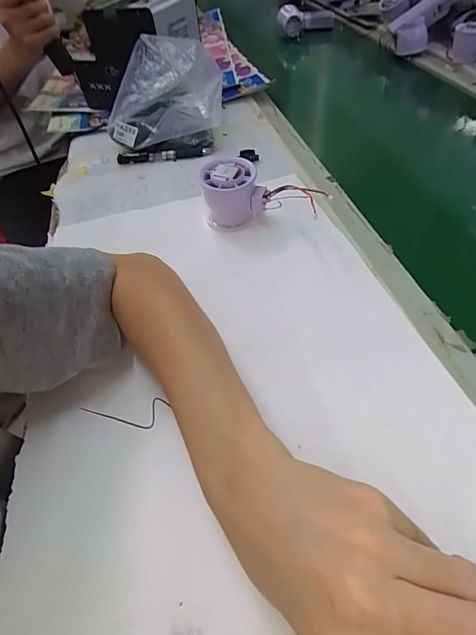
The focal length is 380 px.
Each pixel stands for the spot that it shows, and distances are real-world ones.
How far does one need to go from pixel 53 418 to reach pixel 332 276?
0.834ft

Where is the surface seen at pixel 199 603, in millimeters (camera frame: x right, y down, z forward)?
(-20, 152, 202)

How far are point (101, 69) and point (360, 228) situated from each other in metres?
0.53

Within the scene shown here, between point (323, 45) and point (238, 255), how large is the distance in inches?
33.24

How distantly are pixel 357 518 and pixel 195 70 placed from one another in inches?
22.15

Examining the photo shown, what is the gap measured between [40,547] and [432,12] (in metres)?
0.96

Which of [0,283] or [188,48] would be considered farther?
[188,48]

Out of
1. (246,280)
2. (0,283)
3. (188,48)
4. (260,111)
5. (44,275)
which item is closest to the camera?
(0,283)

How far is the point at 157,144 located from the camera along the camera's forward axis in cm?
53.2

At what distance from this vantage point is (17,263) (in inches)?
9.30

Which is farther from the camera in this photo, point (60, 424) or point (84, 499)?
point (60, 424)

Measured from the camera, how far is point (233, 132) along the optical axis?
59.1 centimetres

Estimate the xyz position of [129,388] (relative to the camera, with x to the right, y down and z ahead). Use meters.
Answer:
(-0.083, 0.055, 0.290)

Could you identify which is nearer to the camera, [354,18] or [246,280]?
[246,280]

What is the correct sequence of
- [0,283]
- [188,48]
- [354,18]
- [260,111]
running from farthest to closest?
[354,18]
[260,111]
[188,48]
[0,283]

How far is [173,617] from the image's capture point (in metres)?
0.20

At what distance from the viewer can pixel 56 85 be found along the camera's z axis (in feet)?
2.64

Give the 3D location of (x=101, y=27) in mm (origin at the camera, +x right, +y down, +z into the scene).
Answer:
(-208, -442, 578)

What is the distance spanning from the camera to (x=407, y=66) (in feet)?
2.46

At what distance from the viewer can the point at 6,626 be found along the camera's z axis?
0.637 ft

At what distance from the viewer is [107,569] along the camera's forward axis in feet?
0.70

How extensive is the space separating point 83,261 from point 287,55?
942mm

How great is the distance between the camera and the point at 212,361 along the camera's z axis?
0.764ft
